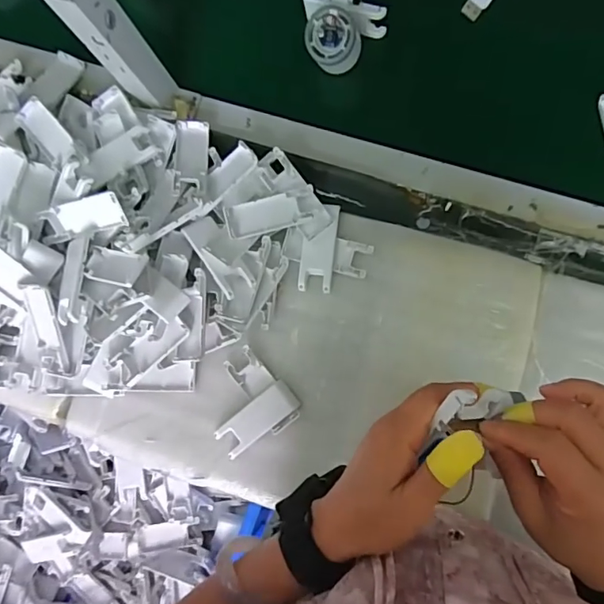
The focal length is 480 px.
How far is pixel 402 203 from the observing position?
0.583 metres

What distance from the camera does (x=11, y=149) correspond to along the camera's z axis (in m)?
0.595

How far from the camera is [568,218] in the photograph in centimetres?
54.5

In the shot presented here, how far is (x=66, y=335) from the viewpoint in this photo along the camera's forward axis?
1.864 ft

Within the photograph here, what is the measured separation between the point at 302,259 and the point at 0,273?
32.7 cm

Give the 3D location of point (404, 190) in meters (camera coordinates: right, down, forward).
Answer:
(0.124, -0.132, 0.588)

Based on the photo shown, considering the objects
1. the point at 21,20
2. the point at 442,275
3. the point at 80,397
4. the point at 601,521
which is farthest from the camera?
the point at 21,20

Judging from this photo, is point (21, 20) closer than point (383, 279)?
No

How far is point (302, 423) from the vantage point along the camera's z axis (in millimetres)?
557

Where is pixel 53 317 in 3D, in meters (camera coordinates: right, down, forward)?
(-0.279, 0.019, 0.559)

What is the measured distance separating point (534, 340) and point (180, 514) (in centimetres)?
53.4

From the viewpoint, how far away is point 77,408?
606 mm

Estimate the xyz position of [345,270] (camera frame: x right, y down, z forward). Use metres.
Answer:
(0.052, -0.036, 0.568)

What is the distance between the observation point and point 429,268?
547 millimetres

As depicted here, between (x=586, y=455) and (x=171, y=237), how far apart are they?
1.619 ft

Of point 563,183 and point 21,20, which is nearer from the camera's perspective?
point 563,183

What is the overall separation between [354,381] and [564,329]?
24.0 cm

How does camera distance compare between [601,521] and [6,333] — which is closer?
[601,521]

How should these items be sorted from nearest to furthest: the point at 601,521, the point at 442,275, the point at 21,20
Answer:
the point at 601,521
the point at 442,275
the point at 21,20

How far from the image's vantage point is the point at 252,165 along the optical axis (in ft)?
1.922

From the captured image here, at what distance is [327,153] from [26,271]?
37.0cm

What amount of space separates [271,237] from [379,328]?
0.167 m

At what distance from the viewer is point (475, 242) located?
1.845 ft
